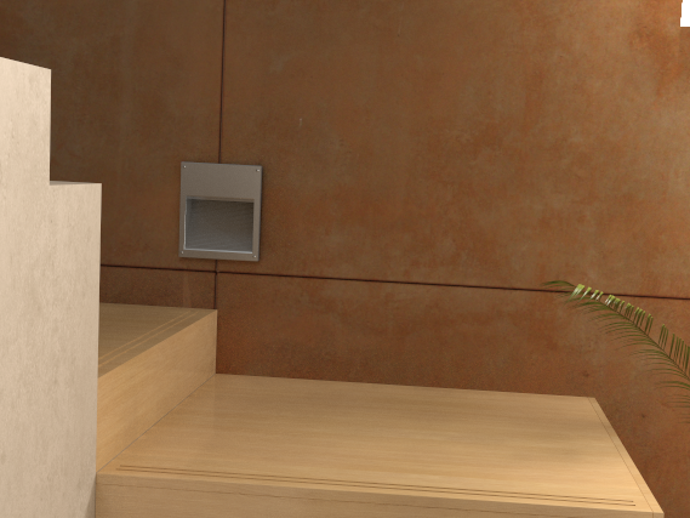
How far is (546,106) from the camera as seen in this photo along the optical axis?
2.85 metres

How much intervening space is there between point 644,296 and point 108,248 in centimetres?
147

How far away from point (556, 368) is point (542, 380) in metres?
0.05

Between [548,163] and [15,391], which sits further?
[548,163]

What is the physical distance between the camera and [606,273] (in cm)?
287

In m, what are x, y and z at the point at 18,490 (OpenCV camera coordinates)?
(-0.50, 0.36, 1.66)

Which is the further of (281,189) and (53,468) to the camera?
(281,189)

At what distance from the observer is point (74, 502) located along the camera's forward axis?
6.27 ft

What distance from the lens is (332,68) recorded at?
2906mm

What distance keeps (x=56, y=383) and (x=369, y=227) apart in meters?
1.29

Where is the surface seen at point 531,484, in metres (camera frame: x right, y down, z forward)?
(0.36, 0.44, 2.06)

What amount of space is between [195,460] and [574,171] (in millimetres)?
1326

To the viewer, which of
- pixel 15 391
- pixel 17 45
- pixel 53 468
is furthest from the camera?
pixel 17 45

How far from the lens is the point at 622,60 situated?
2825 mm

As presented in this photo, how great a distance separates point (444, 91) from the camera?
288 cm

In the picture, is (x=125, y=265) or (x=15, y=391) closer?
(x=15, y=391)

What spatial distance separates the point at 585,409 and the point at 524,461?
583 millimetres

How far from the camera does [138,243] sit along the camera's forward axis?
3.00 meters

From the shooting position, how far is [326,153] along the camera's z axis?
2.92m

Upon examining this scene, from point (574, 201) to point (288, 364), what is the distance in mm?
899

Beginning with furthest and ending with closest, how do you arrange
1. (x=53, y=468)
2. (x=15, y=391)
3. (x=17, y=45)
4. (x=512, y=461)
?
1. (x=17, y=45)
2. (x=512, y=461)
3. (x=53, y=468)
4. (x=15, y=391)

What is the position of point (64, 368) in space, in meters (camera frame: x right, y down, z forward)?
(-0.47, 0.18, 1.83)

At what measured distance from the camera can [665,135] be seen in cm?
283
